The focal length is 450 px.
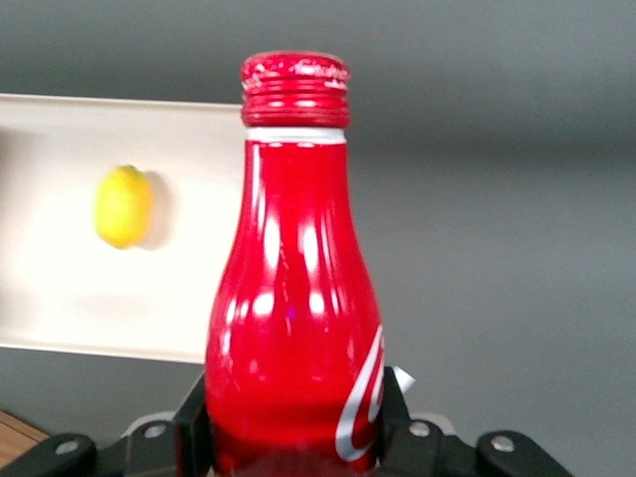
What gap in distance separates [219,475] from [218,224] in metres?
0.36

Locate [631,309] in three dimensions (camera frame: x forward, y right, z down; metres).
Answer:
(0.455, 0.321, 0.073)

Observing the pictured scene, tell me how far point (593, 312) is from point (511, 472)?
0.44 metres

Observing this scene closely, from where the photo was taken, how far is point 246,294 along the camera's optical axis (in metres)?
0.12

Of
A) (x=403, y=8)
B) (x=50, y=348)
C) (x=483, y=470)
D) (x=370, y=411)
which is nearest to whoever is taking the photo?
(x=483, y=470)

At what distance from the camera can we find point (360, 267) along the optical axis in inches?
4.90

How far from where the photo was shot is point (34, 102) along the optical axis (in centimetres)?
47.0

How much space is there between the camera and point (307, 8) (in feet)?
1.49

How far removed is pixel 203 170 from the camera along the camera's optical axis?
46.6 centimetres

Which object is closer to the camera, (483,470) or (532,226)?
(483,470)

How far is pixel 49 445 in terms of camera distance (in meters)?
0.10

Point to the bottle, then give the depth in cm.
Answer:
[293,340], 11.4 cm

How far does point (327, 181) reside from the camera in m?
0.12

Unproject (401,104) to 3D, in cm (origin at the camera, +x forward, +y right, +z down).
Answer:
(45.6, 8.5, -13.6)

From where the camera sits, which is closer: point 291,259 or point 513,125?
point 291,259

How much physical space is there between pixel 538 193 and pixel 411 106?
15.6cm

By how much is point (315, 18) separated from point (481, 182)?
0.780 ft

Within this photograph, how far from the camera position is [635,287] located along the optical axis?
0.45 meters
